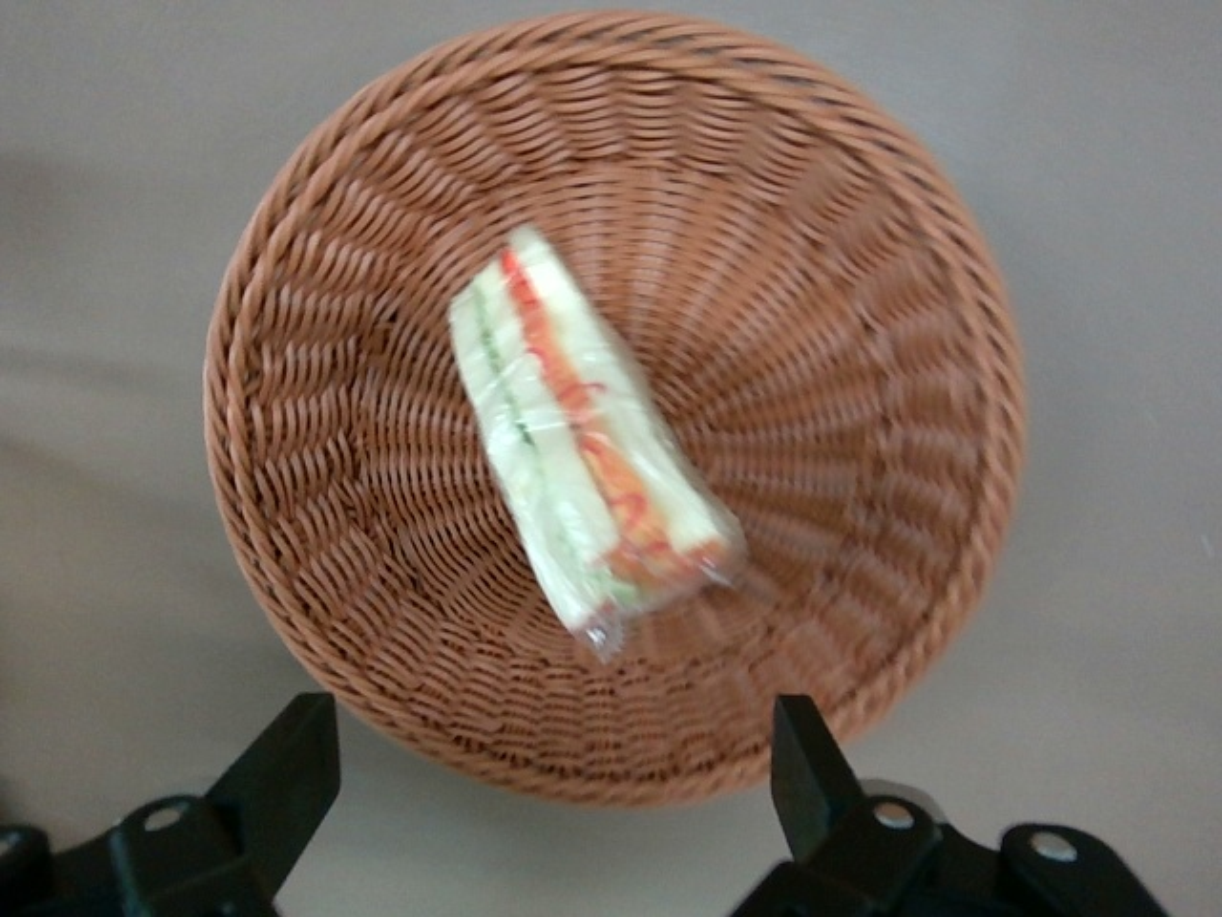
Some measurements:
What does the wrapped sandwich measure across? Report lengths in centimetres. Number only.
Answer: 5.3
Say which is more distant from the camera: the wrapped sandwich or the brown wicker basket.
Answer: brown wicker basket
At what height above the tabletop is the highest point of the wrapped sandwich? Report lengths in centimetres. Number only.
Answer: 12.5
